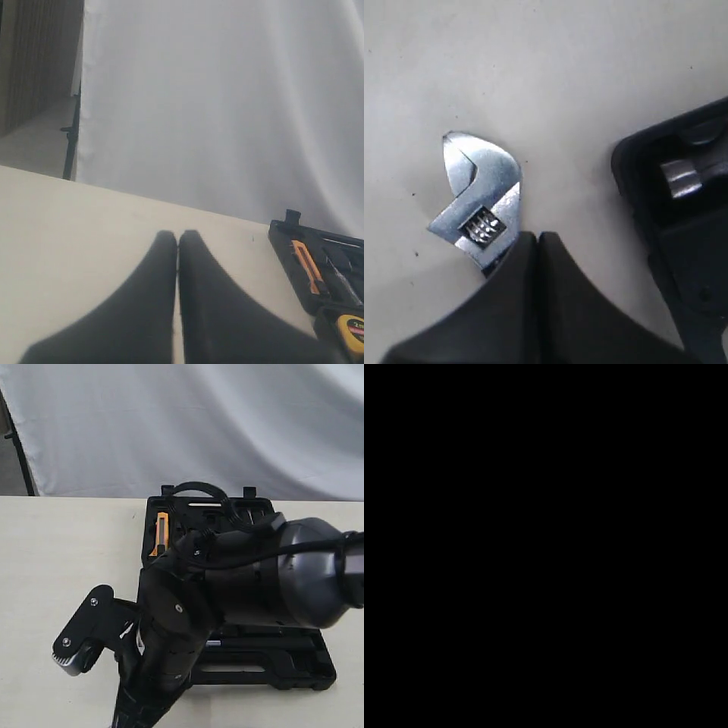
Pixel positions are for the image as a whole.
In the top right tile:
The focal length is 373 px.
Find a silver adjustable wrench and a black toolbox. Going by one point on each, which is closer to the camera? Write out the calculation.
Silver adjustable wrench: at (477, 198), depth ≈ 17.7 cm
Black toolbox: at (709, 250), depth ≈ 15.6 cm
Compare the depths: 15.6 < 17.7
Answer: black toolbox
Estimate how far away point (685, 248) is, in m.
0.15
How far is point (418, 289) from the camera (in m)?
0.18
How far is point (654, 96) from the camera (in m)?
0.18
